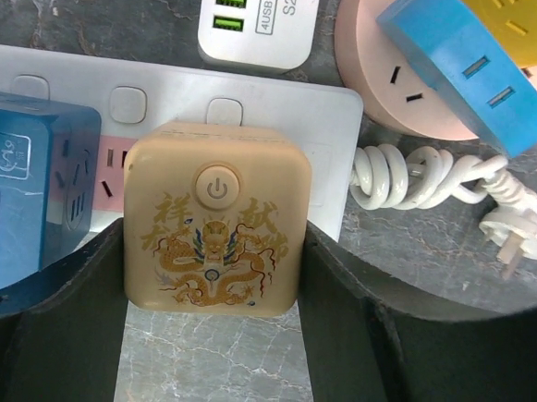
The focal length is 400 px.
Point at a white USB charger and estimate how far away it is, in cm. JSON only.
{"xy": [258, 9], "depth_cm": 16.6}
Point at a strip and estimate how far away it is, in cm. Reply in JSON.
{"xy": [327, 134], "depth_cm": 17.6}
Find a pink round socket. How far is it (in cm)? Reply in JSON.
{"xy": [373, 79], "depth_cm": 17.4}
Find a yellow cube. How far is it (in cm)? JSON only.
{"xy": [530, 0], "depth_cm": 13.9}
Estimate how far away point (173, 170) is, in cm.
11.8
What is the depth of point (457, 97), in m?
0.14
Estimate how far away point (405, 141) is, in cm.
20.9
